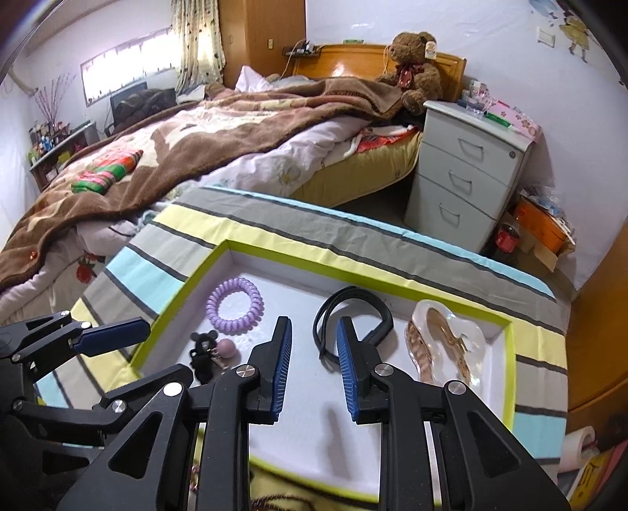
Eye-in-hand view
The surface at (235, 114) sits 95 centimetres from the camera.
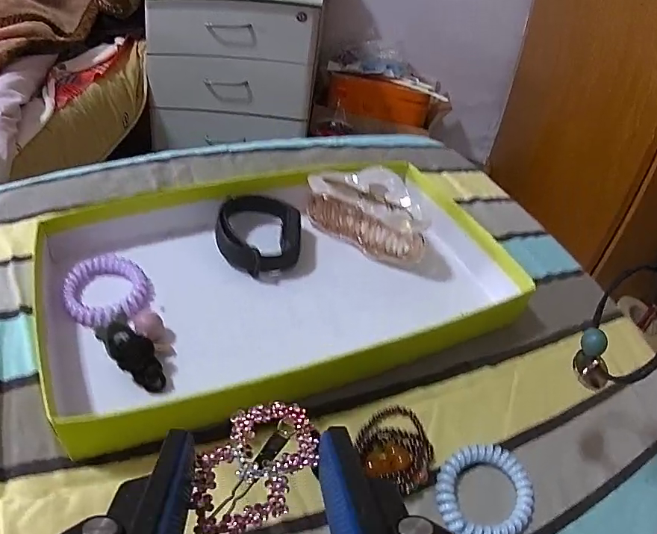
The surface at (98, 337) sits 20 centimetres from the camera.
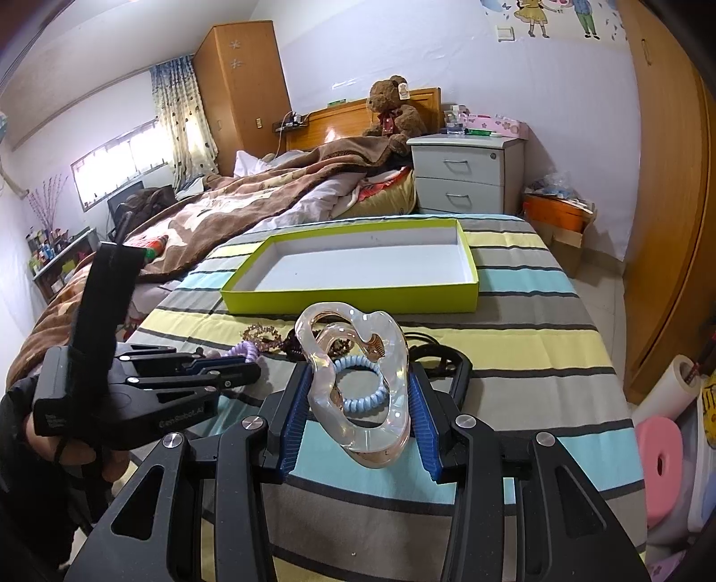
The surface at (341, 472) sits 15 centimetres from the camera.
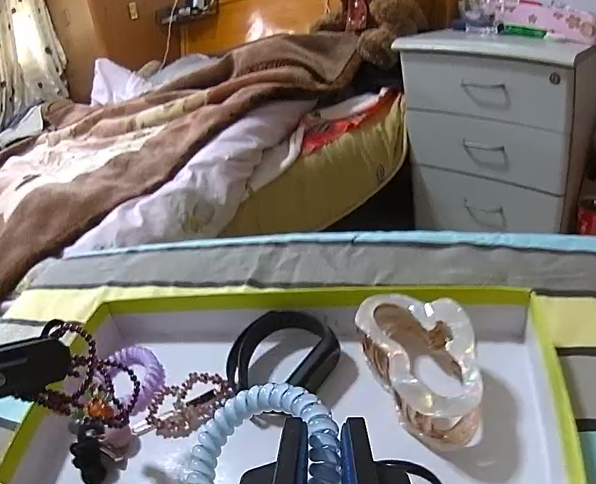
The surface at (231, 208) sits 72 centimetres from the camera.
